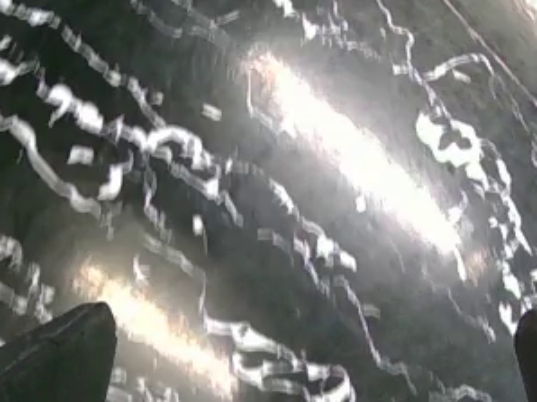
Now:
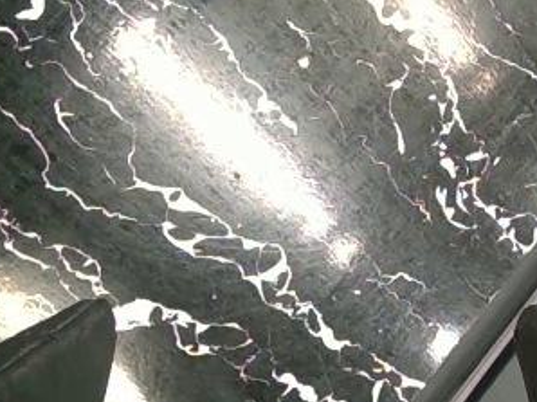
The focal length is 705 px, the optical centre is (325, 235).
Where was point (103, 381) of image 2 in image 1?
on the gripper
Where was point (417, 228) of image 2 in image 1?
[480, 345]
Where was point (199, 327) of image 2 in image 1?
out of view
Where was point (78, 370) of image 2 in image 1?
on the gripper
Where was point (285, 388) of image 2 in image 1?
out of view
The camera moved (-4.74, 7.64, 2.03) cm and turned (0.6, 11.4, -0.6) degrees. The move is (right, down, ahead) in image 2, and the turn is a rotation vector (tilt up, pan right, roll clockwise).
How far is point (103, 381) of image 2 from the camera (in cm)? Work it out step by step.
Match in image 1: it moves with the camera, so can't triangulate
Depth by eye ~ 14.3 cm
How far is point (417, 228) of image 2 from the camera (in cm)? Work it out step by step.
Match in image 1: (480, 345)
Lens distortion: small
Without the rotation = (480, 345) rotated by (-0.6, -11.4, 0.6) degrees = (336, 351)
Disparity in y = 351 - 228 = 123 px
Pixels from centre = 351 - 235 = 116 px
Depth = (focal length * move down - pixels from centre * move ahead) / disparity = (705 * 7.64 - 116 * 2.03) / 123 = (5386.2 - 235.48) / 123 = 5150.72 / 123 = 41.9 cm
